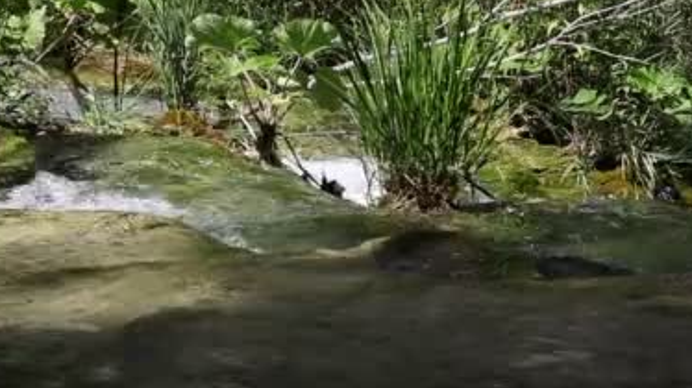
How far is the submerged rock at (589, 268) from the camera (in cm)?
376.0
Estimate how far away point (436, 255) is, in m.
3.590
